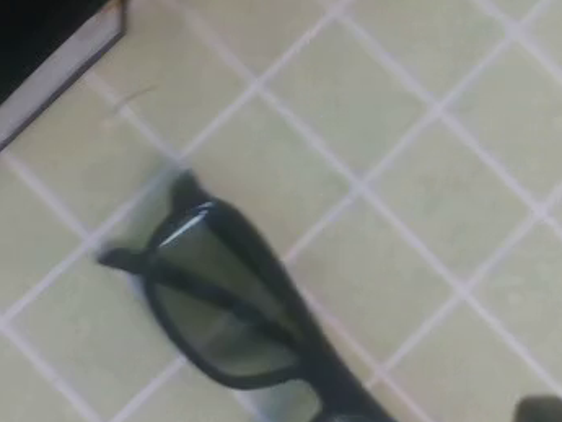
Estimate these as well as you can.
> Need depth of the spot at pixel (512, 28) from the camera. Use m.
0.372 m
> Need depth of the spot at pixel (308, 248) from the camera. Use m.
0.335 m
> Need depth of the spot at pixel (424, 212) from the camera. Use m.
0.345 m
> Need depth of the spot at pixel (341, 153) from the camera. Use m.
0.345 m
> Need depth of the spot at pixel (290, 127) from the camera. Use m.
0.344 m
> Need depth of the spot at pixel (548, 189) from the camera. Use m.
0.356 m
